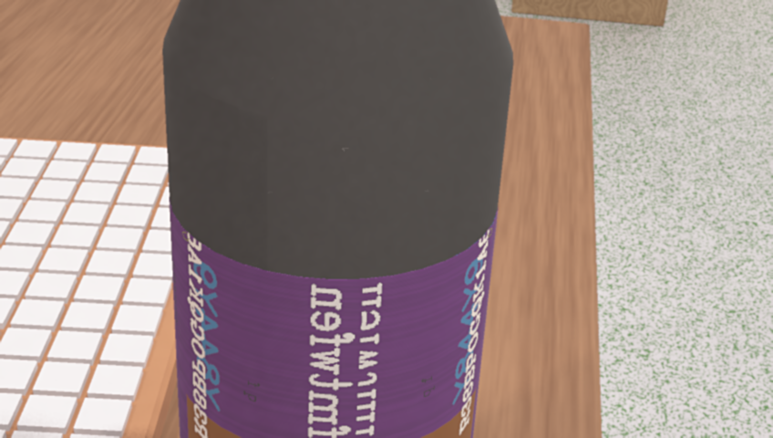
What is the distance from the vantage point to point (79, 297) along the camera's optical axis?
47.3 centimetres

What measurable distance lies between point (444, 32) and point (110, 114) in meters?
0.445

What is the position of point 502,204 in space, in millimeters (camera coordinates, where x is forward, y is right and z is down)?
(588, 56, -7)

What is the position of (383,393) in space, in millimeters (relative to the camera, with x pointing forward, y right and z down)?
(268, -1, 38)

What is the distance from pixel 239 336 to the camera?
26.4 centimetres

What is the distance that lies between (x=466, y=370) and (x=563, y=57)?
49.5cm

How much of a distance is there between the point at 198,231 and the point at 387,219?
0.140ft

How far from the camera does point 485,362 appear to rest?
1.569ft

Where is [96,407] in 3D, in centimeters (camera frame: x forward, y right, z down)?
(41.7, -9.9, 6.4)

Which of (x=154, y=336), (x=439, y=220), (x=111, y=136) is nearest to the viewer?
(x=439, y=220)

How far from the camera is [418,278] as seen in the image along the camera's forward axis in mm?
256

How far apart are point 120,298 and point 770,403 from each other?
1.345 meters

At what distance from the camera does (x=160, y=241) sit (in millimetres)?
512

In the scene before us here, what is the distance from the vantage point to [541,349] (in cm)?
48.7

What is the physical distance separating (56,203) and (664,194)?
5.692 ft

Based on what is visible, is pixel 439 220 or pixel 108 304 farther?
pixel 108 304

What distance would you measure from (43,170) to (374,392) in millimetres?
343

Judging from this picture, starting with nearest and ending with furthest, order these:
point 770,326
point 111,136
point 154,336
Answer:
point 154,336, point 111,136, point 770,326

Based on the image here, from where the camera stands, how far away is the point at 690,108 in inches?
97.41

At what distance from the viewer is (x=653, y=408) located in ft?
5.343

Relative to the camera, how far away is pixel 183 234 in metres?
0.266

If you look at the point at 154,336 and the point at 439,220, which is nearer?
the point at 439,220

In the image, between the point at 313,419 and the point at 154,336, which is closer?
the point at 313,419
